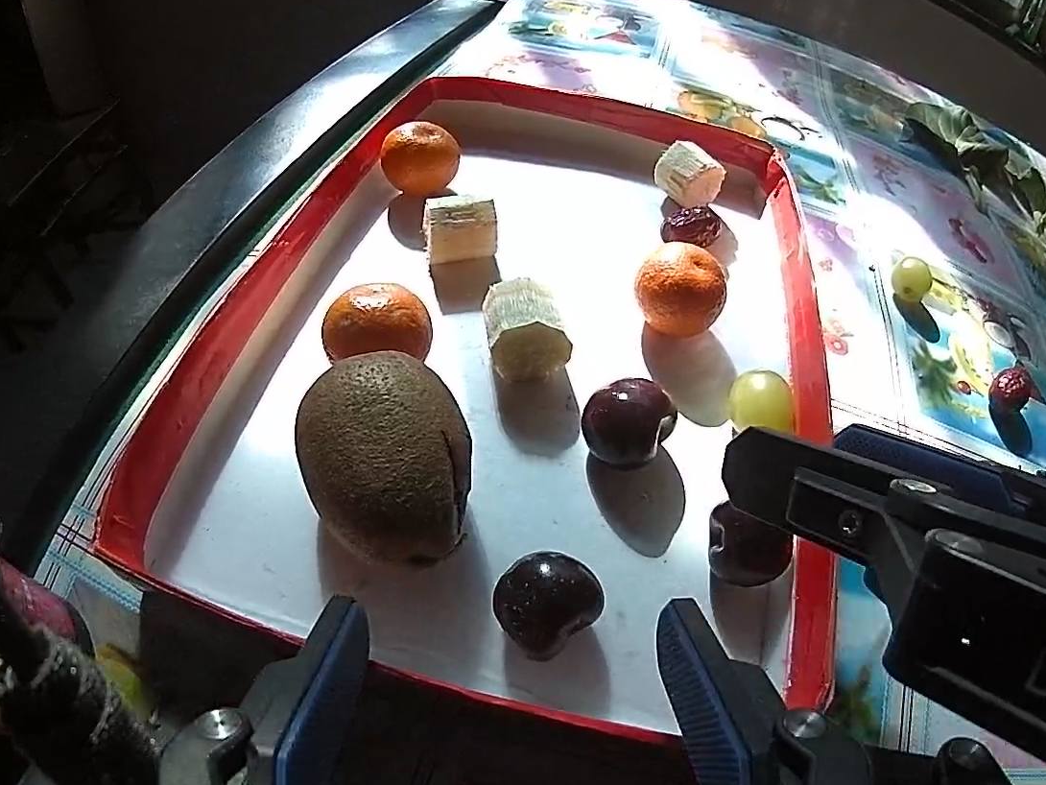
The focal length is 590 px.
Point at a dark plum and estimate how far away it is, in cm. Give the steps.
Position in the image: (548, 595)
Edges: (506, 631), (585, 566)
Size in the image = sqrt((585 - 506)**2 + (631 - 566)**2) = 102 px
True size ~ 2.6 cm
Distance = focal length * true size / size in the image = 590 * 2.6 / 102 = 15.0 cm
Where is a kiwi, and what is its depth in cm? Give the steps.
Position in the image: (383, 440)
Edges: (382, 351), (382, 561)
Size in the image = 561 - 351 = 210 px
True size ~ 5.6 cm
Distance = focal length * true size / size in the image = 590 * 5.6 / 210 = 15.7 cm
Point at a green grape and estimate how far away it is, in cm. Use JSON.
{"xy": [761, 400], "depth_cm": 18.4}
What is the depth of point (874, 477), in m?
0.093
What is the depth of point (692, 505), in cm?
18.2
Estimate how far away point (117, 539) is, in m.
0.144
